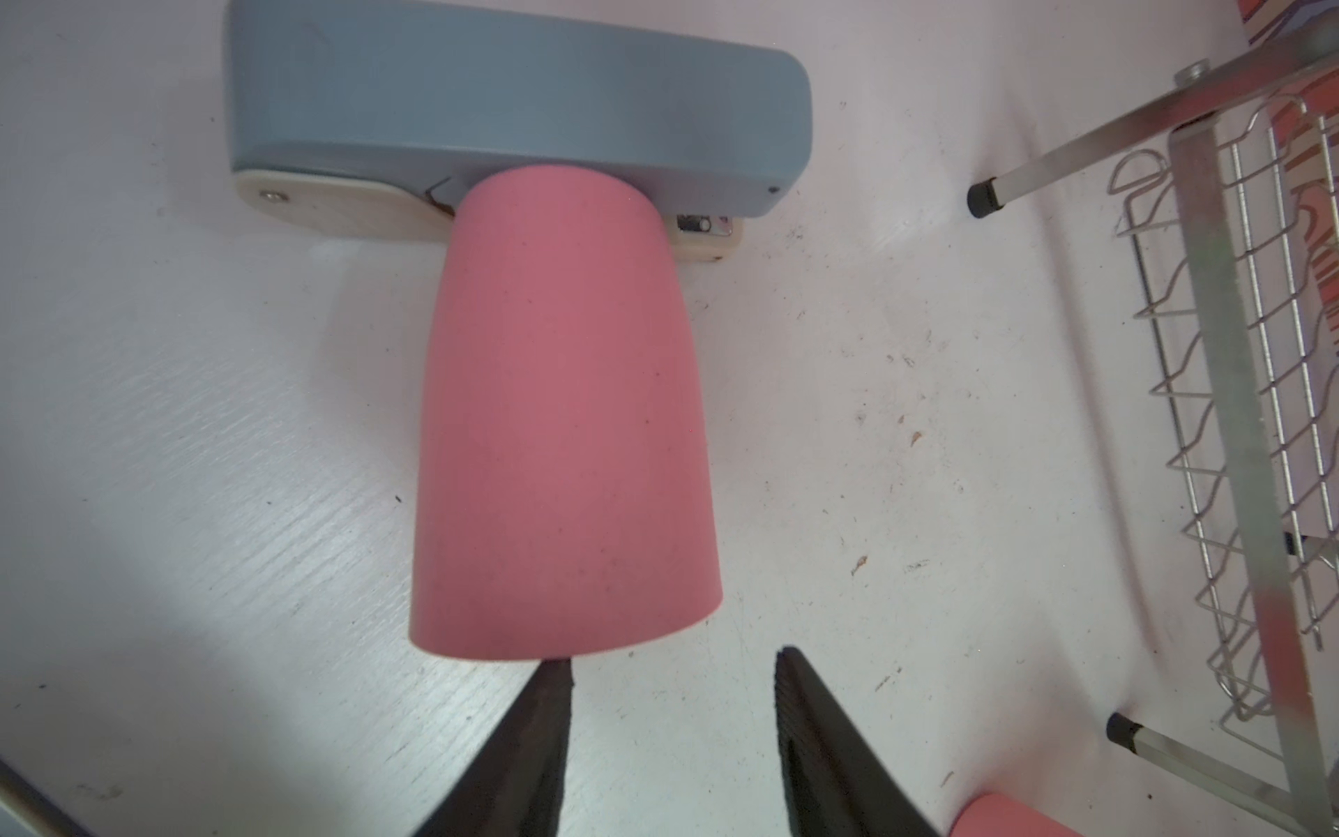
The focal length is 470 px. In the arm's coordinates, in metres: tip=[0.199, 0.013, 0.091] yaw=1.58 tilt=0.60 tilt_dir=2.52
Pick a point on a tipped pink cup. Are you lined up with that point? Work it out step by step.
Tipped pink cup: at (565, 405)
Spot straight below the gripper: (582, 560)
Offset right in the picture ≈ -0.019 m
Offset up in the picture ≈ 0.052 m
Picture right, in the arm's axes = (cos(yaw), sin(yaw)) = (cos(1.58), sin(1.58)) = (-0.009, 1.000)
Picture up, in the arm's axes = (-sin(yaw), cos(yaw)) = (-1.000, -0.009)
Move = offset right × picture right + offset up × picture up = -0.019 × (-0.009, 1.000) + 0.052 × (-1.000, -0.009) = (-0.052, -0.019) m
Goal = tip + move = (0.199, 0.013) + (-0.052, -0.019) = (0.147, -0.006) m
Distance to move = √((-0.052)² + (-0.019)²) = 0.055 m
Lined up (within 0.02 m)? 0.055 ≥ 0.02, so no
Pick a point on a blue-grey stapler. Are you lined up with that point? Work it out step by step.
Blue-grey stapler: at (508, 109)
Spot straight below the gripper: (582, 560)
Offset right in the picture ≈ -0.029 m
Offset up in the picture ≈ 0.118 m
Picture right, in the arm's axes = (cos(yaw), sin(yaw)) = (cos(1.58), sin(1.58)) = (-0.009, 1.000)
Picture up, in the arm's axes = (-sin(yaw), cos(yaw)) = (-1.000, -0.009)
Move = offset right × picture right + offset up × picture up = -0.029 × (-0.009, 1.000) + 0.118 × (-1.000, -0.009) = (-0.118, -0.030) m
Goal = tip + move = (0.199, 0.013) + (-0.118, -0.030) = (0.081, -0.017) m
Distance to move = √((-0.118)² + (-0.030)²) = 0.122 m
Lined up (within 0.02 m)? 0.122 ≥ 0.02, so no
